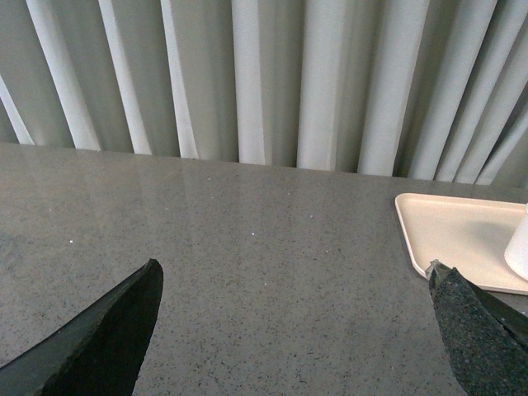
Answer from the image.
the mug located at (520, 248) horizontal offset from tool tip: Right 31.1 centimeters.
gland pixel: Not visible.
